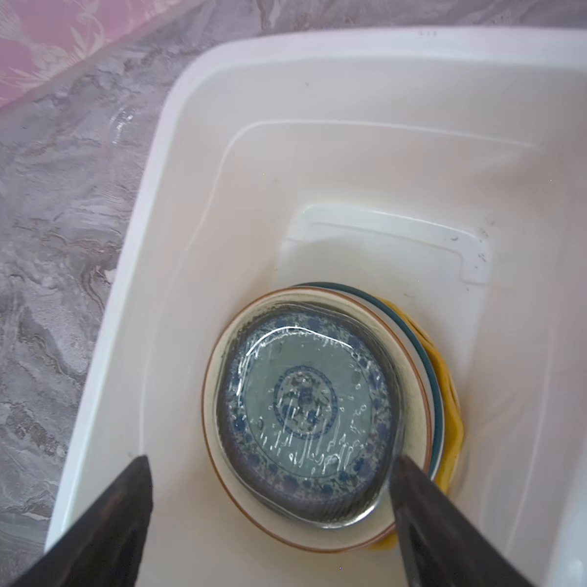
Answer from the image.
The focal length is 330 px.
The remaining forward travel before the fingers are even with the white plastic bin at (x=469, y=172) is 0.150 metres.
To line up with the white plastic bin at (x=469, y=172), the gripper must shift right.
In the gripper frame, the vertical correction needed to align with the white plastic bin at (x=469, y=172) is 0.056 metres up.
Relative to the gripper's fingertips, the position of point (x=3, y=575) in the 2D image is lower.
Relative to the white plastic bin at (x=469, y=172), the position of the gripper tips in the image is lower.
